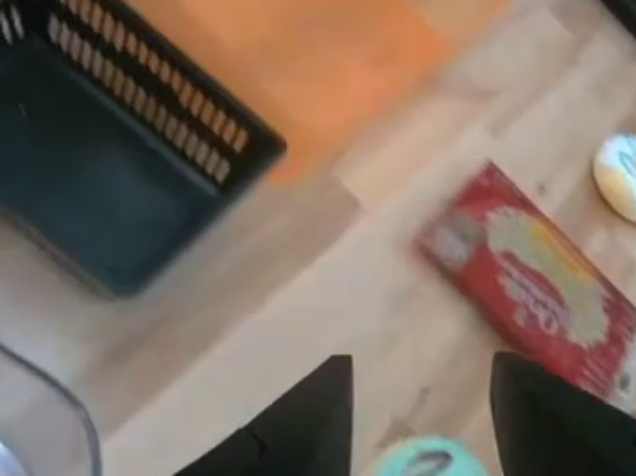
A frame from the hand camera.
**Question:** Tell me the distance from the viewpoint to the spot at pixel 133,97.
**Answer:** It's about 31.8cm away.

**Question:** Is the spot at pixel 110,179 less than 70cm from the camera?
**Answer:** Yes.

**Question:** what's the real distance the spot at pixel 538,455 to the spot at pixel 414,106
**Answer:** It's about 37.4cm.

